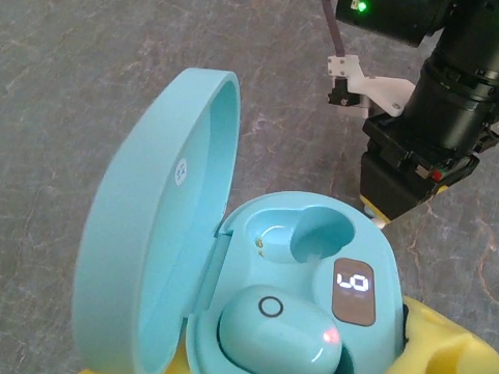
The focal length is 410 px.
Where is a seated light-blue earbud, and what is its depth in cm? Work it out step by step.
Location: (277, 336)
Opposite edges: (228, 304), (334, 372)
Span in the image = sqrt((334 - 228)**2 + (372 - 304)**2) = 126 px
Physical span ~ 2.1 cm
Depth = focal length * physical span / span in the image = 410 * 2.1 / 126 = 6.8 cm
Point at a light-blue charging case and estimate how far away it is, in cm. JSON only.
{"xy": [162, 263], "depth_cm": 7.7}
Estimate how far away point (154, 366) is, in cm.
6.2
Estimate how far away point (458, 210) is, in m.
0.399
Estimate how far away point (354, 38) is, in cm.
50.1
